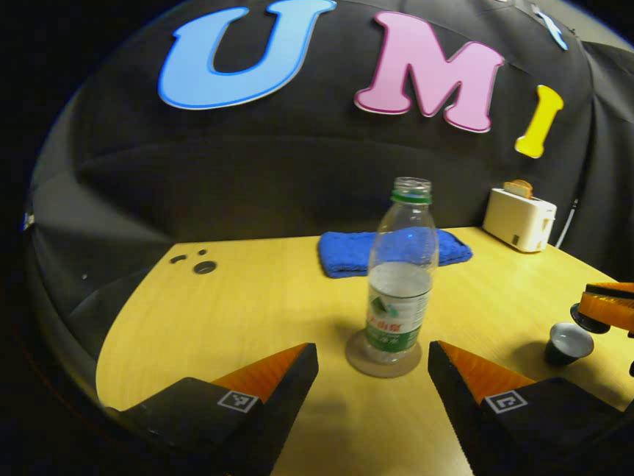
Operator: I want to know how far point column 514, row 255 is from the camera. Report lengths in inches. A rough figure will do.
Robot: I'd estimate 18 inches.
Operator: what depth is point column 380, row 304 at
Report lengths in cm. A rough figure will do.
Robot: It's roughly 19 centimetres from the lens.
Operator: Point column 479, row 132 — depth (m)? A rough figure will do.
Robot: Roughly 0.42 metres.
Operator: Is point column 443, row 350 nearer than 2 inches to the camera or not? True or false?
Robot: false
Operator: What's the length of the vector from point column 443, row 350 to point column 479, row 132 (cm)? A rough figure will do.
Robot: Close to 57 centimetres.
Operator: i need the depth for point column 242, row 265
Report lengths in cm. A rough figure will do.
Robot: It's roughly 45 centimetres from the lens.
